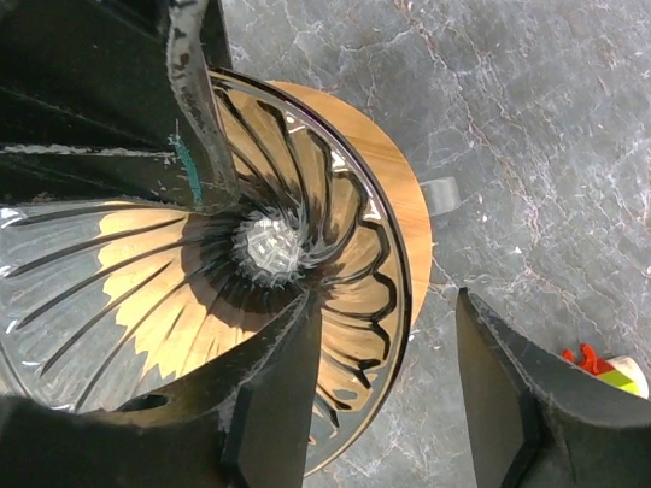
Tell me whether the spot at pixel (613, 459) is closer to the camera than the spot at pixel (46, 287).
Yes
How far away from the viewer does the spot at pixel (541, 170) sit (centimetres)?
Looking through the camera, the spot at pixel (541, 170) is about 27.4 centimetres away.
When you look at this photo, can you tell me which of the two, the spot at pixel (629, 324) or the spot at pixel (70, 186), is positioned farther away from the camera that took it?
Between the spot at pixel (629, 324) and the spot at pixel (70, 186), the object deeper in the scene is the spot at pixel (629, 324).
Would the spot at pixel (332, 478) be more than 70 centimetres from the camera in this shot?
No
Kindly provide the distance between the spot at pixel (46, 287) and the spot at pixel (631, 476). I need it in centimetres.
The segment joining the spot at pixel (46, 287) and the spot at pixel (631, 476) has a length of 15.4 centimetres.
Can you estimate how far the spot at pixel (629, 324) is from the spot at pixel (541, 170) (centimetres)?
The actual distance between the spot at pixel (541, 170) and the spot at pixel (629, 324) is close to 10.4 centimetres.
